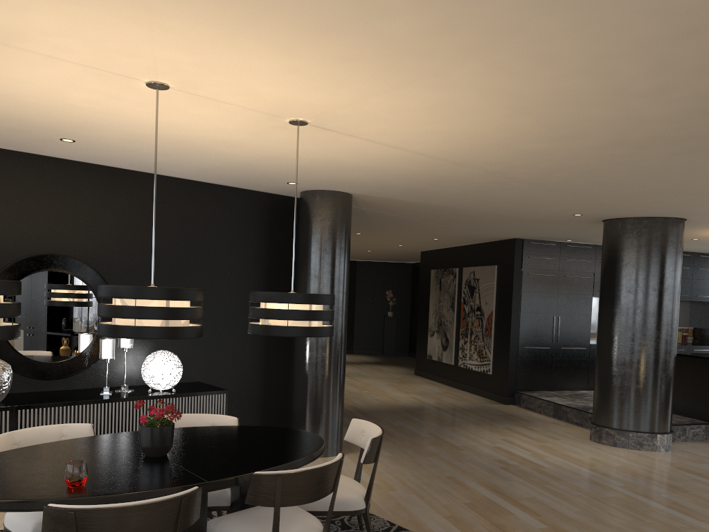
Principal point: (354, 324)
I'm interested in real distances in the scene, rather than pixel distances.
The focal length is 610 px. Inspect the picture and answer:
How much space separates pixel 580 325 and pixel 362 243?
14.4ft

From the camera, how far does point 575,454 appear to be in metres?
6.87

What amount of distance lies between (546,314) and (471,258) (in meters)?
1.87

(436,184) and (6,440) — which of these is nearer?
(6,440)

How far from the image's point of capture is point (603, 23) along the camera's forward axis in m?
2.31

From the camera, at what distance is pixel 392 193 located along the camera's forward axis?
6.23 meters

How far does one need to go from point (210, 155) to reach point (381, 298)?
43.1ft

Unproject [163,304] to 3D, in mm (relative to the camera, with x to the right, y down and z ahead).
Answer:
(-970, -102, 3098)

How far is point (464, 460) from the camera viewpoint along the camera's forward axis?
6409mm

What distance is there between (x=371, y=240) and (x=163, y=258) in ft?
19.7

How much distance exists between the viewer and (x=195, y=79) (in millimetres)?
3102

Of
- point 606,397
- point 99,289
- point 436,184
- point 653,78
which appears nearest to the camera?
point 653,78

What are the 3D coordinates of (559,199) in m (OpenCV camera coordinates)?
(2.07, -1.26, 6.16)

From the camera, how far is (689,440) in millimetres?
7810

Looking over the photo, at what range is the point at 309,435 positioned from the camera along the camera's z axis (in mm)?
3924

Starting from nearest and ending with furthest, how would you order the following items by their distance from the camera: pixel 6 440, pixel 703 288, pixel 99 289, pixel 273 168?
pixel 99 289 → pixel 6 440 → pixel 273 168 → pixel 703 288

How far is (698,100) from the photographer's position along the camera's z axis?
3105mm

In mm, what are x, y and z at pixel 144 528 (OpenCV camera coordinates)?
(-859, 835, 2499)

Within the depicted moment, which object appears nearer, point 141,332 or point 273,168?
point 141,332

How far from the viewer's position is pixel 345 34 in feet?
8.19

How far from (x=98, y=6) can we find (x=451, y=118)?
1.98 metres

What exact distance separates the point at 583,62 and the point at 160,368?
400cm

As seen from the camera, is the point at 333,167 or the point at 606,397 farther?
the point at 606,397
